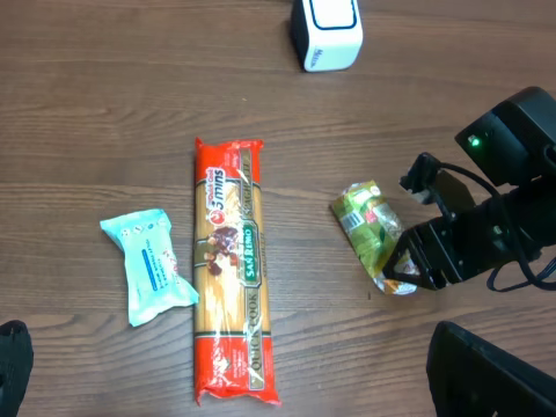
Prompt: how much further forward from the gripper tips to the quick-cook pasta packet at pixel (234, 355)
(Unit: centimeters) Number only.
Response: 21.0

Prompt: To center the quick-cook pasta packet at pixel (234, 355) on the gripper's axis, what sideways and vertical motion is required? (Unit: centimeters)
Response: right by 1.2 and down by 23.2

